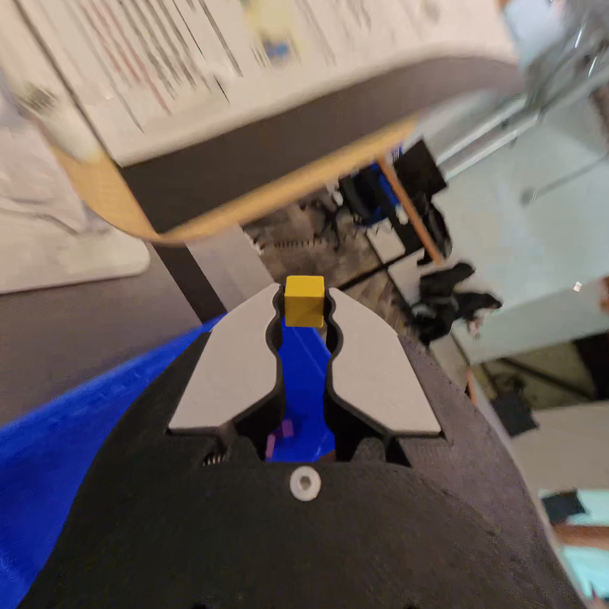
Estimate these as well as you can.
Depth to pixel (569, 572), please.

1.97 meters from the camera.

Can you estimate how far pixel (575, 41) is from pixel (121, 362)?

Estimated: 3.66 meters.

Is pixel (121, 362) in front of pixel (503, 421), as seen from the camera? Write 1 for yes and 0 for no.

1

